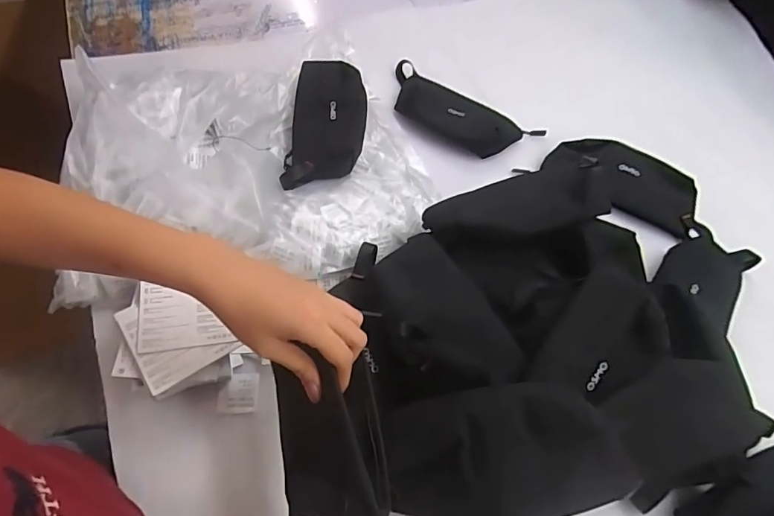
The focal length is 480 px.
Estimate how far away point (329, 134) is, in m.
0.603
